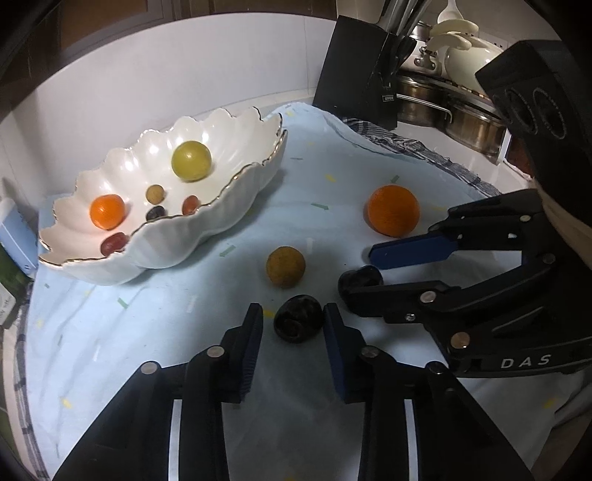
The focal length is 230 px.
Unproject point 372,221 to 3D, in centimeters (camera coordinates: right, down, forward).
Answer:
(6.4, -2.4, 17.6)

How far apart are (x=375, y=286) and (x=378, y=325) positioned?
3.4cm

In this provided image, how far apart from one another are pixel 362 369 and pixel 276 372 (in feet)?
0.194

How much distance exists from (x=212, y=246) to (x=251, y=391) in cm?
11.7

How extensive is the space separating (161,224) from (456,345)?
0.436ft

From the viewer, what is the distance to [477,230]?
0.324ft

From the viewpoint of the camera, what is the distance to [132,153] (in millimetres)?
248

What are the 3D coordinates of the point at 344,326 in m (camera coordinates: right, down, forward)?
(0.023, 0.034, 0.097)

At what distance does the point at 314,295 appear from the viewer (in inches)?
5.69

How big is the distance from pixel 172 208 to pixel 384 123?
378 millimetres

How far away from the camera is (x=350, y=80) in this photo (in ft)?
1.009

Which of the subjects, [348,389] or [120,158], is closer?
[348,389]

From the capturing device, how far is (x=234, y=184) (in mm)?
119

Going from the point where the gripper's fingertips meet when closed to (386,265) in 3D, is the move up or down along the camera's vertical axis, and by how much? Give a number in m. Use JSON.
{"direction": "up", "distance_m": 0.026}

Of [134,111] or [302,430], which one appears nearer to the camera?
[302,430]

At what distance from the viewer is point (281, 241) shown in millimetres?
177

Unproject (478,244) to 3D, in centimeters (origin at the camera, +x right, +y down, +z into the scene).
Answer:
(11.0, -0.4, 10.2)

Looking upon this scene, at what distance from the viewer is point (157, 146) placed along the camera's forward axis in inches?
10.41

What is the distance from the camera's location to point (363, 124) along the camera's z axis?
343 millimetres

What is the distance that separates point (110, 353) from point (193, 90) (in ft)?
1.227

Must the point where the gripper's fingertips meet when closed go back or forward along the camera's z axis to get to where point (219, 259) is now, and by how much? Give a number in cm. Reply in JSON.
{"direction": "forward", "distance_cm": 3.9}

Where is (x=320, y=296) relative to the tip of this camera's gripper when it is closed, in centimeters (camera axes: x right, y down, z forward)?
(1.8, -0.6, 1.3)

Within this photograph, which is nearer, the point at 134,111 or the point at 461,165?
the point at 134,111

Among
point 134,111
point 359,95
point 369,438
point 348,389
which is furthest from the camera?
point 359,95

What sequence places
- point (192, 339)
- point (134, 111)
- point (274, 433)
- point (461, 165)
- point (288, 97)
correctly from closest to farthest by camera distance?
point (274, 433) → point (192, 339) → point (134, 111) → point (461, 165) → point (288, 97)

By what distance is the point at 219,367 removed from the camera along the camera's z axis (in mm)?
71

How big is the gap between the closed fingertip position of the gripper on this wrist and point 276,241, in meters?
0.065
